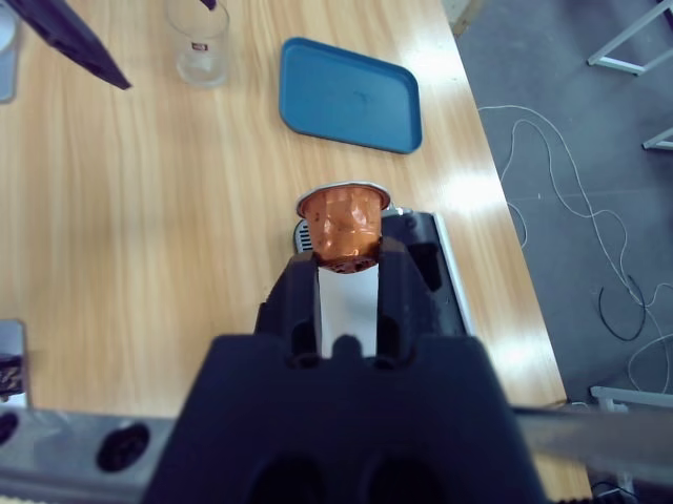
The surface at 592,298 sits 1676 mm from the camera.
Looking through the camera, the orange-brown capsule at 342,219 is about 111 mm away.
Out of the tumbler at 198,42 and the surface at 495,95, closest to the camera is the tumbler at 198,42.
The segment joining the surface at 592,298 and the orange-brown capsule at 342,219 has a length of 2069 mm.
